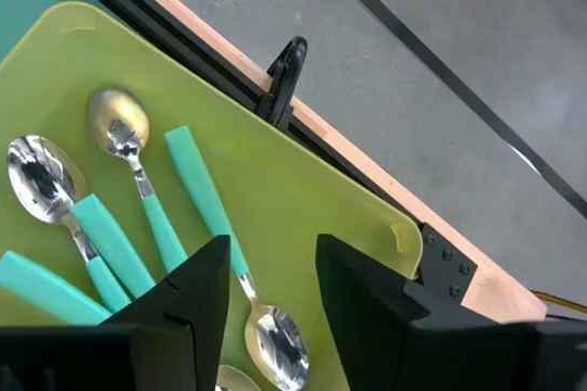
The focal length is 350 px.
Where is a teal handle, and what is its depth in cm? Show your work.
Position in the image: (188, 161)
Edges: (173, 130), (242, 273)
Size in pixels = √((242 − 173)² + (273 − 130)²) = 159 px
True size ≈ 10.6 cm
Depth = focal length × true size / size in pixels = 350 × 10.6 / 159 = 23.3 cm
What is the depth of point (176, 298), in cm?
6.6
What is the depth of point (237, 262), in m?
0.239
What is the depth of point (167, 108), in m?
0.233
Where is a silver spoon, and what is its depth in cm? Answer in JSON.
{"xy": [46, 177], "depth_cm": 20.4}
